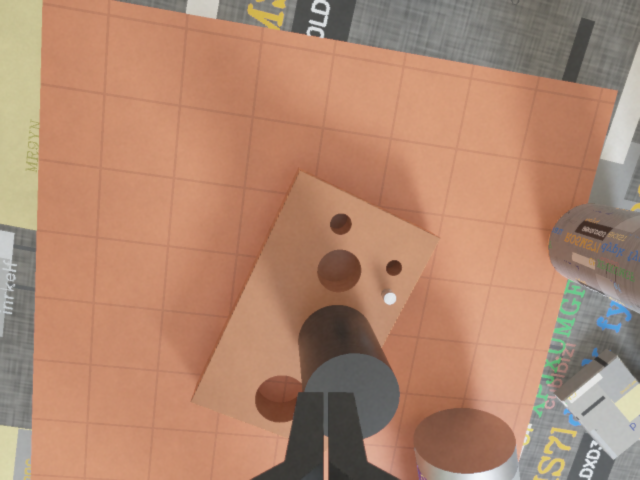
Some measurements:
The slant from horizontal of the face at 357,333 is 90°.
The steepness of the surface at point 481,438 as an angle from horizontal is 90°.
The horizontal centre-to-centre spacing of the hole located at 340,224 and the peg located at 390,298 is 5.3 cm.
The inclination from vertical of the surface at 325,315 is 0°.
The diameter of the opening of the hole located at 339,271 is 2.7 cm.
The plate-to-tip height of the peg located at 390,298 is 0.9 cm.
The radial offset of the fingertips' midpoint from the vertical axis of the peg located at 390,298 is 5.5 cm.
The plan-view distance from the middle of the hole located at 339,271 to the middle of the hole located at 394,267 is 3.3 cm.
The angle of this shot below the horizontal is 77°.
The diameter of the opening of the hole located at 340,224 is 1.3 cm.
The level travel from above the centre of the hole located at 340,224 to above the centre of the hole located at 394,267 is 4.3 cm.
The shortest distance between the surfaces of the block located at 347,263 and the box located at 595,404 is 14.2 cm.
